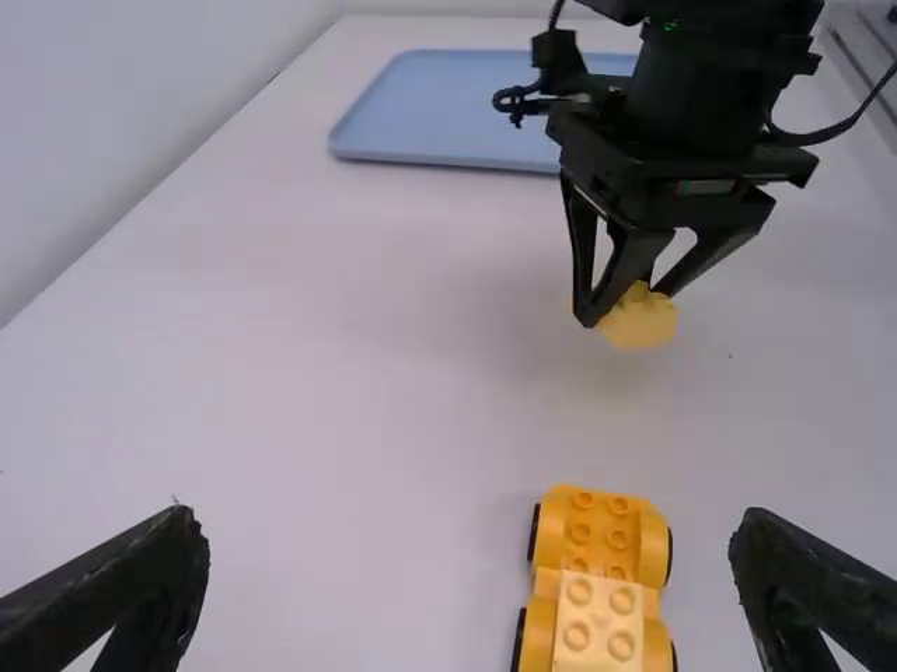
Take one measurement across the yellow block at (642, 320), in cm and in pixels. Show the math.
Real size ≈ 3.5 cm
Edges: (619, 348), (665, 295)
Size in the image = √((665 − 619)² + (348 − 295)²) = 70 px
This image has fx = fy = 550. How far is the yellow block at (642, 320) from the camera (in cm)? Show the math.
Depth = focal length × real size / size in the image = 550 × 3.5 / 70 = 27.5 cm
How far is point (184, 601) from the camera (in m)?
0.089
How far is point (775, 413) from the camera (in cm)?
30.7
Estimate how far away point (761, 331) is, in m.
0.351
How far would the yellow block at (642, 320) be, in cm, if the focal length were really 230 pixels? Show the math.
Depth = focal length × real size / size in the image = 230 × 3.5 / 70 = 11.5 cm
